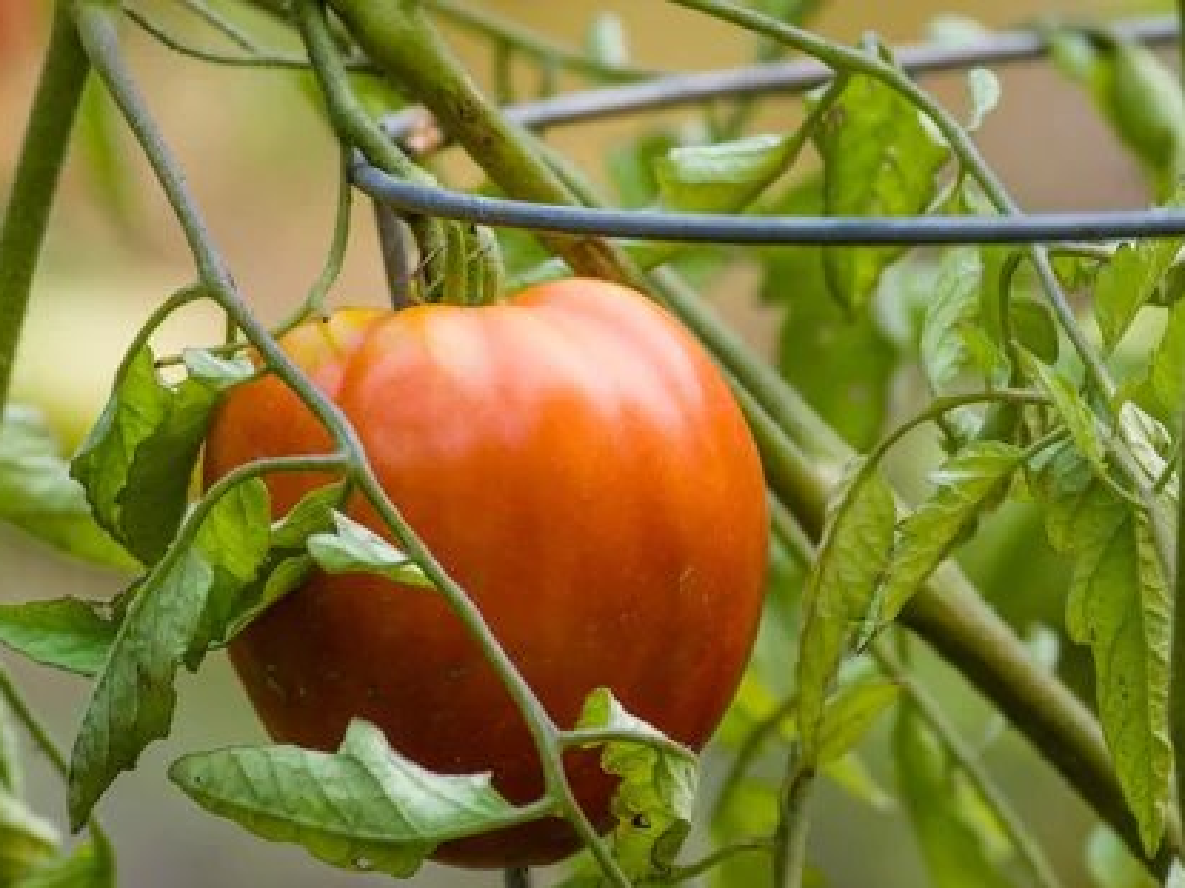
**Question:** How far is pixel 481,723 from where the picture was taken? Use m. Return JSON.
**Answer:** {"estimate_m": 0.492}

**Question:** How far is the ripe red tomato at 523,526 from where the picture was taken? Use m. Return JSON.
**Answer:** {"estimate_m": 0.490}

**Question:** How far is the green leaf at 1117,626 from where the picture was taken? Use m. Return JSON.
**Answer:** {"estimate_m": 0.472}

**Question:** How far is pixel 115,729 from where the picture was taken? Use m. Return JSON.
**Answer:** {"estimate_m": 0.463}

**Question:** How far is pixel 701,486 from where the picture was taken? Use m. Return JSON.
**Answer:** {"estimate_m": 0.502}

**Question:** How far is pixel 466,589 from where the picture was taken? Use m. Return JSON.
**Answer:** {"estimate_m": 0.488}

